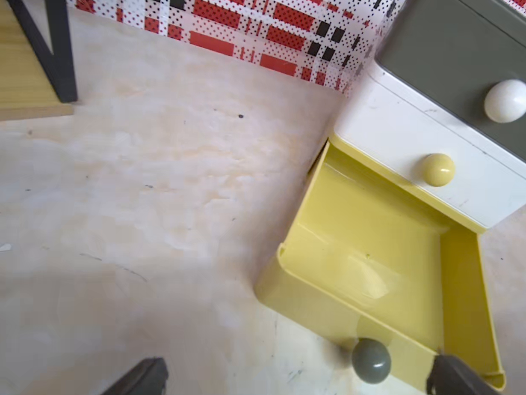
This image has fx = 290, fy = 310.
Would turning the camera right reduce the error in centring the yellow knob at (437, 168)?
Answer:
yes
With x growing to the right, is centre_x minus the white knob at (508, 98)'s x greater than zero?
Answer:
no
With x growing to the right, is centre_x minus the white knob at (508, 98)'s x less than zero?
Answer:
yes
